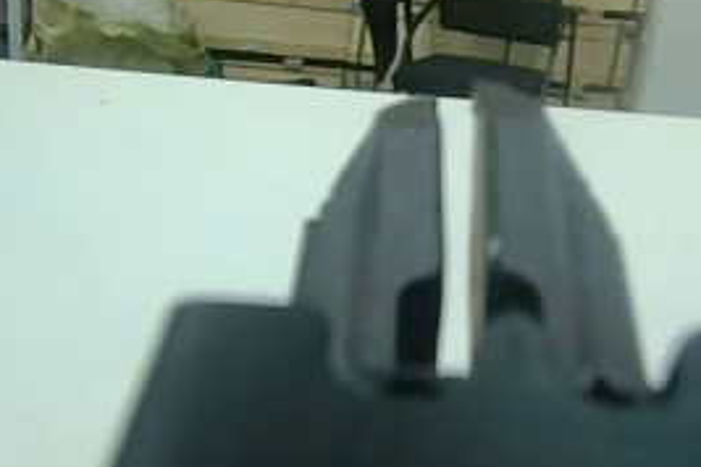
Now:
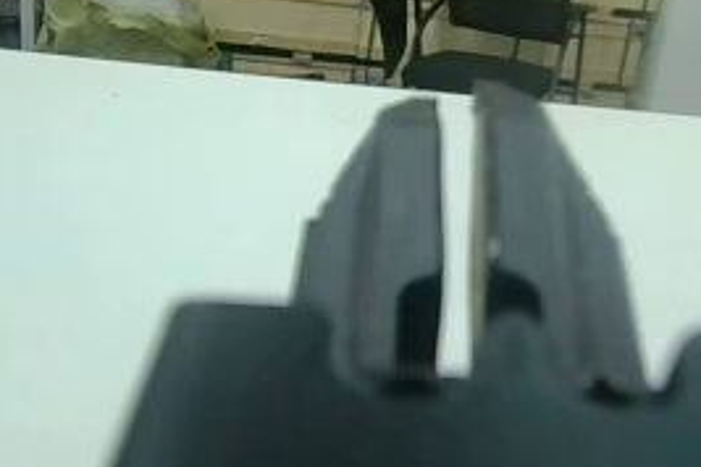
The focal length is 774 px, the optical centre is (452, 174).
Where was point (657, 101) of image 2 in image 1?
[648, 102]
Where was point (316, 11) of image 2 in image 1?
[306, 16]
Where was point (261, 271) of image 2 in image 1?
[259, 272]
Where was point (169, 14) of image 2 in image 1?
[158, 21]
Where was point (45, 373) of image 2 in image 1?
[35, 389]
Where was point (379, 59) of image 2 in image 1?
[369, 63]
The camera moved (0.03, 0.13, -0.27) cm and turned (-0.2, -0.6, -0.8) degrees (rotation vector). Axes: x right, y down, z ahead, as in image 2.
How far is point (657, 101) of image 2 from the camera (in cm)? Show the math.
Same point in image 1: (648, 102)
Lens distortion: small
Without the rotation = (648, 102) rotated by (0.2, 0.6, 0.8) degrees = (658, 102)
Disparity in x = 658 - 657 = 1 px, too small to triangulate
Depth by eye: about 273.4 cm
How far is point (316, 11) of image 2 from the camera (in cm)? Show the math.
Same point in image 1: (306, 16)
Lens distortion: small
Without the rotation = (306, 16) rotated by (0.2, 0.6, 0.8) degrees = (317, 12)
Disparity in x = 317 - 316 = 1 px, too small to triangulate
Depth by eye: about 260.1 cm
